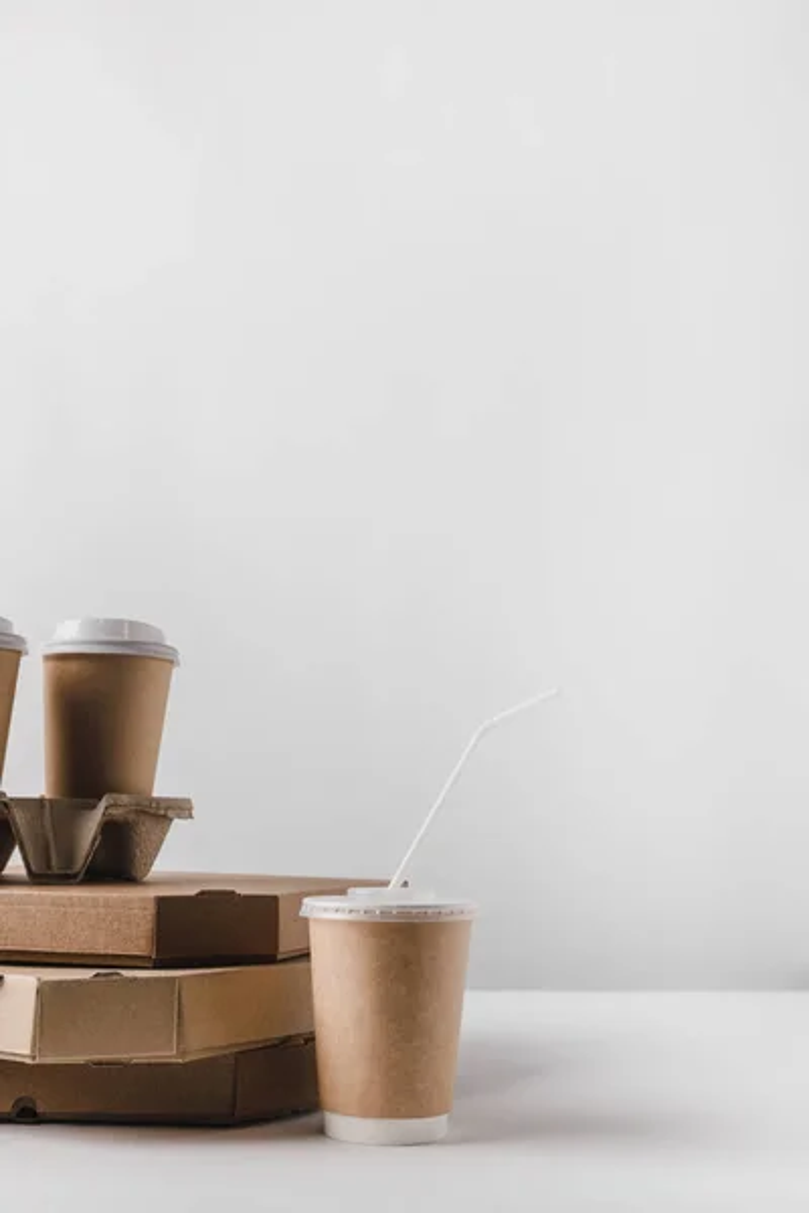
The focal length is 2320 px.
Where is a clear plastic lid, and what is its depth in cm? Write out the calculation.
Location: (389, 906)
Endpoints: (302, 906), (476, 906)
Size in the image = 476 - 302 = 174 px
Real size ≈ 9.0 cm
Distance = focal length * real size / size in the image = 2320 * 9.0 / 174 = 120.0 cm
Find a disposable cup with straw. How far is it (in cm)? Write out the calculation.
Location: (391, 997)
Endpoints: (363, 1143), (484, 722)
Size in the image = sqrt((484 - 363)^2 + (1143 - 722)^2) = 438 px
Real size ≈ 22.6 cm
Distance = focal length * real size / size in the image = 2320 * 22.6 / 438 = 119.7 cm
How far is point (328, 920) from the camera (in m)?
1.205
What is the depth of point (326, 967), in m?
1.208
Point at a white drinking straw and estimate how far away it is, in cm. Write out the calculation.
Location: (458, 771)
Endpoints: (389, 888), (553, 688)
Size in the image = sqrt((553 - 389)^2 + (888 - 688)^2) = 259 px
Real size ≈ 14.0 cm
Distance = focal length * real size / size in the image = 2320 * 14.0 / 259 = 125.4 cm
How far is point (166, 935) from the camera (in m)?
1.237
